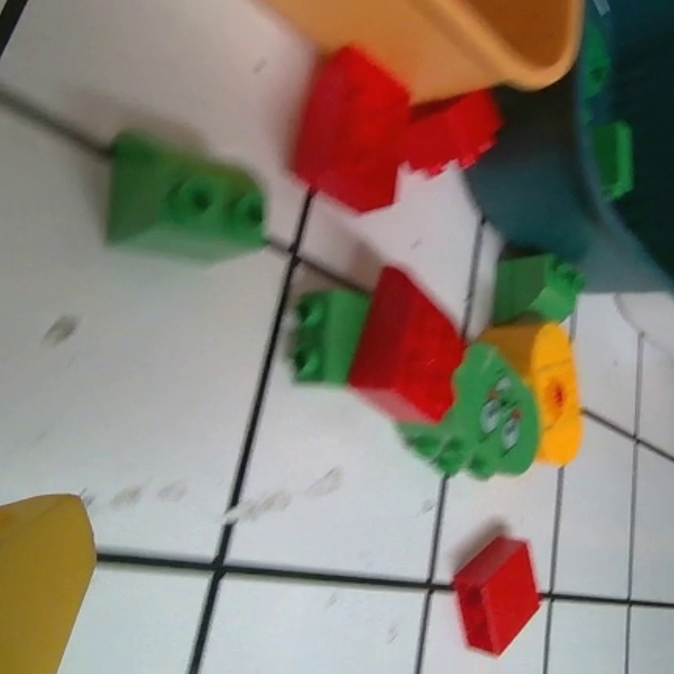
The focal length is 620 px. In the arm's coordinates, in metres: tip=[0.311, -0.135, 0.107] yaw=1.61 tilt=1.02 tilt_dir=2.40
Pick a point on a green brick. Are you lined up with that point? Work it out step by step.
Green brick: pixel (181, 205)
Where the gripper would land if lowered vertically: (107, 485)
Gap right in the image ≈ -0.002 m
Gap up in the image ≈ 0.066 m
Image right, in the arm's axes = (cos(yaw), sin(yaw)) = (cos(1.61), sin(1.61)) = (-0.039, 0.999)
Image up, in the arm's axes = (-sin(yaw), cos(yaw)) = (-0.999, -0.039)
Move = gap right × image right + gap up × image up = -0.002 × (-0.039, 0.999) + 0.066 × (-0.999, -0.039) = (-0.066, -0.005) m
Target = tip + move = (0.311, -0.135) + (-0.066, -0.005) = (0.245, -0.140) m
Length of the move = √((-0.066)² + (-0.005)²) = 0.066 m
Lined up (within 0.02 m)? 0.066 ≥ 0.02, so no
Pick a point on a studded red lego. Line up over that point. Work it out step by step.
Studded red lego: pixel (411, 350)
Where the gripper would land if lowered vertically: (107, 485)
Gap right in the image ≈ 0.079 m
Gap up in the image ≈ 0.039 m
Image right, in the arm's axes = (cos(yaw), sin(yaw)) = (cos(1.61), sin(1.61)) = (-0.039, 0.999)
Image up, in the arm's axes = (-sin(yaw), cos(yaw)) = (-0.999, -0.039)
Move = gap right × image right + gap up × image up = 0.079 × (-0.039, 0.999) + 0.039 × (-0.999, -0.039) = (-0.042, 0.077) m
Target = tip + move = (0.311, -0.135) + (-0.042, 0.077) = (0.269, -0.058) m
Length of the move = √((-0.042)² + 0.077²) = 0.088 m
Lined up before moving (within 0.02 m)? 0.088 ≥ 0.02, so no
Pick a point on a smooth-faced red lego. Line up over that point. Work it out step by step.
Smooth-faced red lego: pixel (493, 587)
Where the gripper would land if lowered vertically: (107, 485)
Gap right in the image ≈ 0.156 m
Gap up in the image ≈ -0.050 m
Image right, in the arm's axes = (cos(yaw), sin(yaw)) = (cos(1.61), sin(1.61)) = (-0.039, 0.999)
Image up, in the arm's axes = (-sin(yaw), cos(yaw)) = (-0.999, -0.039)
Move = gap right × image right + gap up × image up = 0.156 × (-0.039, 0.999) + (-0.050) × (-0.999, -0.039) = (0.044, 0.158) m
Target = tip + move = (0.311, -0.135) + (0.044, 0.158) = (0.355, 0.023) m
Length of the move = √(0.044² + 0.158²) = 0.164 m
Lined up before moving (within 0.02 m)? 0.164 ≥ 0.02, so no
